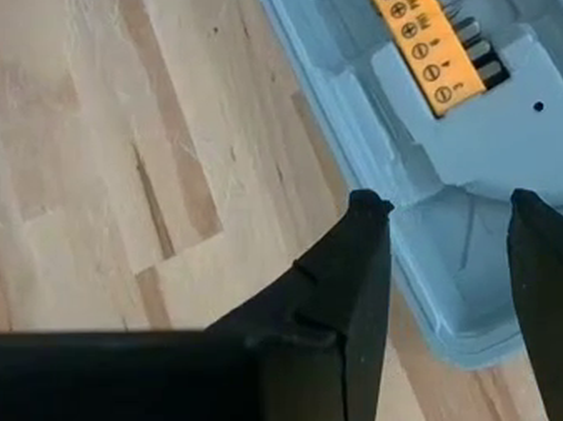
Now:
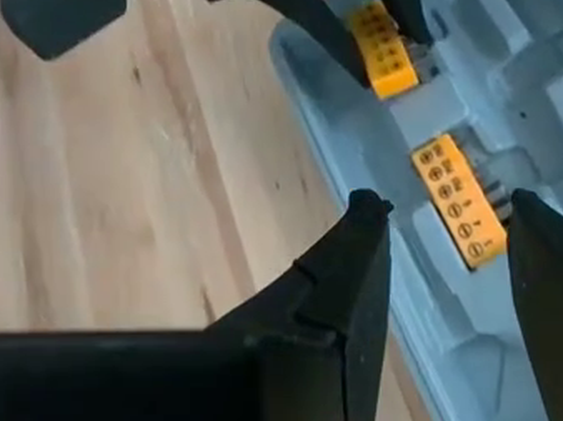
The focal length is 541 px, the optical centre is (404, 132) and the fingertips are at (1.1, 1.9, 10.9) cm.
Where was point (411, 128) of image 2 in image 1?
out of view
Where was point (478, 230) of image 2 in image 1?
[447, 71]
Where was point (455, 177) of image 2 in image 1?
[421, 13]
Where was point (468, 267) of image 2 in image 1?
[435, 114]
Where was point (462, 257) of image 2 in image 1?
[427, 102]
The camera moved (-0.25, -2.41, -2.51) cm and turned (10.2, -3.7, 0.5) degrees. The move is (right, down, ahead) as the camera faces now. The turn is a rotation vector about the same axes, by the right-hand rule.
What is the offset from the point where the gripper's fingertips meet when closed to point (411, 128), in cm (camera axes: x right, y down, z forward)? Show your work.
In image 1: out of view, so can't triangulate
Depth by eye: about 21.6 cm
Right of the camera = (x - centre x) * depth / focal length = (411 - 404) * 21.6 / 541 = 0.3 cm
Down from the camera = (y - centre y) * depth / focal length = (128 - 132) * 21.6 / 541 = -0.2 cm
From the fingertips = (right, down, depth) - fingertips = (0.3, -0.2, 21.6) - (1.1, 1.9, 10.9) = (-0.8, -2.1, 10.7) cm
Would closing now pinch that exact spot? no
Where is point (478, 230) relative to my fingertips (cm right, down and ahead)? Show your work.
In image 1: (447, 71)
Lens distortion: small
Corrected for the turn = (447, 71) rotated by (-10.2, 3.7, -0.5) degrees = (482, 167)
Shift in y = 167 - 230 = -63 px
Pixels from centre = 167 - 132 = 35 px
Depth = (focal length * move down - pixels from centre * move ahead) / shift = (541 * (-2.41) - 35 * (-2.51)) / (-63) = (-1303.81 - (-87.85)) / (-63) = -1215.96 / (-63) = 19.3 cm
Right of the camera = (x - centre x) * depth / focal length = (478 - 404) * 19.3 / 541 = 2.6 cm
Down from the camera = (y - centre y) * depth / focal length = (230 - 132) * 19.3 / 541 = 3.5 cm
From the fingertips = (right, down, depth) - fingertips = (2.6, 3.5, 19.3) - (1.1, 1.9, 10.9) = (1.5, 1.6, 8.4) cm
Would closing now pinch that exact spot? no
